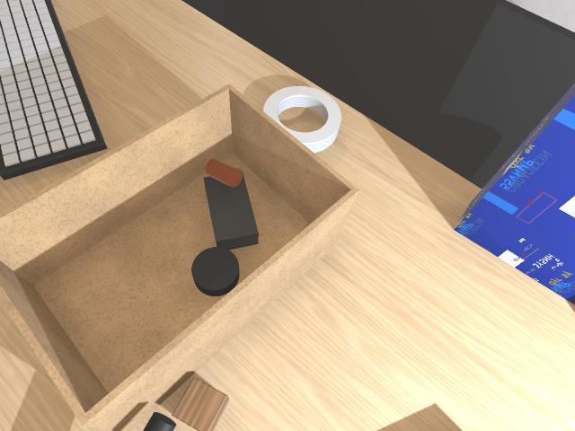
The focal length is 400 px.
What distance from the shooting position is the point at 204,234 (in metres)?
0.49

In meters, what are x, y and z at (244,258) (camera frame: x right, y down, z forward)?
(-0.051, 0.051, 0.475)

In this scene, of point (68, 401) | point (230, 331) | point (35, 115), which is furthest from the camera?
point (35, 115)

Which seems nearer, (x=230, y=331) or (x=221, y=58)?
(x=230, y=331)

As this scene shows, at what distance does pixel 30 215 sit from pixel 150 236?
0.14 m

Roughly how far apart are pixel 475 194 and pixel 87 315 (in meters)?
0.52

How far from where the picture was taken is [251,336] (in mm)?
432

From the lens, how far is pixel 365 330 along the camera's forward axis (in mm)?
444

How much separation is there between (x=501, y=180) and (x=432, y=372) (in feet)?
0.72

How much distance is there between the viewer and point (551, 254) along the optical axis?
0.45 meters

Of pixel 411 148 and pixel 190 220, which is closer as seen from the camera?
pixel 190 220

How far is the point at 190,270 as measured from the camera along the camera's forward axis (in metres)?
0.46

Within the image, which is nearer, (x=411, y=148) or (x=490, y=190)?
(x=490, y=190)

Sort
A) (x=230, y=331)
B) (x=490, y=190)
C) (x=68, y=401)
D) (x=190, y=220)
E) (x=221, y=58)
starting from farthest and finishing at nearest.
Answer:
(x=221, y=58) → (x=190, y=220) → (x=490, y=190) → (x=230, y=331) → (x=68, y=401)

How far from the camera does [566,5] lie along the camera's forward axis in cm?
215.9

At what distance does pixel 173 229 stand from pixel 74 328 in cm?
15.0

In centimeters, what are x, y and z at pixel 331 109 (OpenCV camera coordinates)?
(6.6, -15.8, 58.7)

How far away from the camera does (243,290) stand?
33.6 centimetres

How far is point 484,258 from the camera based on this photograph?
0.50m

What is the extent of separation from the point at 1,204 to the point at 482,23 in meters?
0.76

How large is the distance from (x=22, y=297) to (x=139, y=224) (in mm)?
157

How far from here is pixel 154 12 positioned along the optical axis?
714 mm

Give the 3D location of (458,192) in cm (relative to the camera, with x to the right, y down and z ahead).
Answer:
(24.0, -3.2, 55.5)
